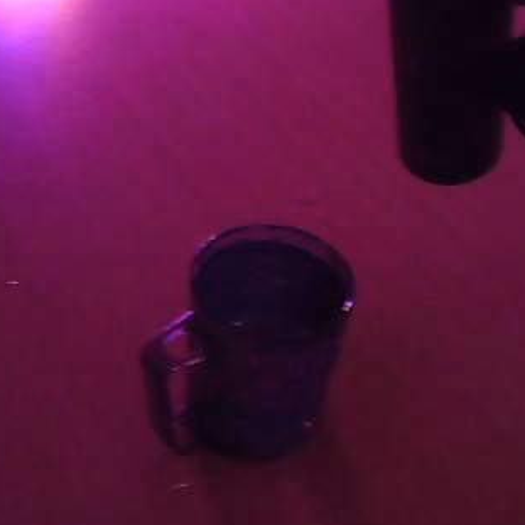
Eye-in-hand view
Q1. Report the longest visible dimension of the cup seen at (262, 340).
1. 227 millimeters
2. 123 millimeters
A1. 2

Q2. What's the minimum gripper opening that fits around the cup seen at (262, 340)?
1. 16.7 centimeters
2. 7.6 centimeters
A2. 2

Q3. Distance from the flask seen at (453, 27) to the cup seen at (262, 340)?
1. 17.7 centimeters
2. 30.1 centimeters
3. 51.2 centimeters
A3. 1

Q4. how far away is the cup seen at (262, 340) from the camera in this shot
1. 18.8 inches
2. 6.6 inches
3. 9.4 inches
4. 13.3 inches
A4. 4

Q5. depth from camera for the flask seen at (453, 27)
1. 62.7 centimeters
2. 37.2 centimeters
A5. 2

